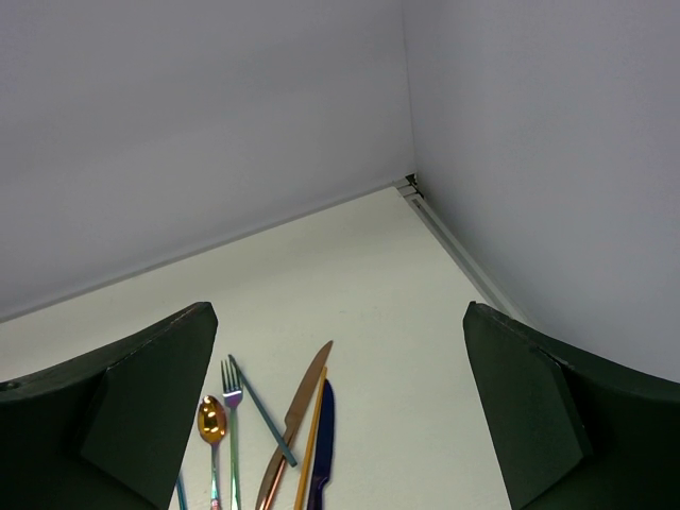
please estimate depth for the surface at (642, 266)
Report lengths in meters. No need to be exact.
0.35 m
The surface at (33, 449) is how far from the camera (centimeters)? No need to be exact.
6 cm
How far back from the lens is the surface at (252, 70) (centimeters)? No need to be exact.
60 cm
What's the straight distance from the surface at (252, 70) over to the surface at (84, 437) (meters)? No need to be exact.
0.61 m
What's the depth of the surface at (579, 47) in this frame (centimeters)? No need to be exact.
33 cm
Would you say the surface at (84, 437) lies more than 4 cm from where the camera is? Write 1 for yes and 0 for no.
1
